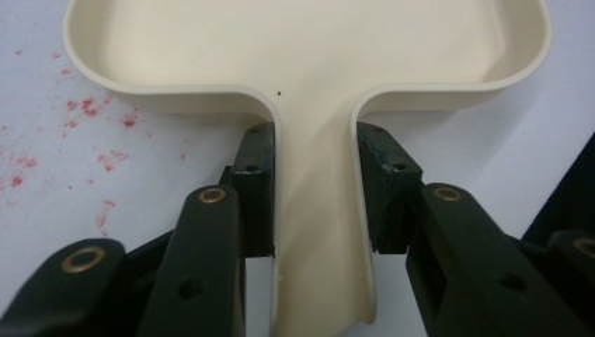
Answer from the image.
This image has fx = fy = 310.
The depth of the spot at 117,18 is 116 mm.
The straight-line distance between the spot at 114,156 and the spot at 358,299 is 116 mm.
The straight-line distance between the spot at 117,18 and the spot at 309,101 is 82 mm.
From the lens, the spot at 114,156 is about 132 mm away.
Taking the spot at 358,299 as the reference, the spot at 141,176 is farther away by 39 mm.
From the viewpoint of this photo, the spot at 55,35 is 142 mm away.
The actual distance between the spot at 181,128 and the spot at 55,35 is close to 77 mm.
The camera sees the spot at 181,128 at a depth of 134 mm.
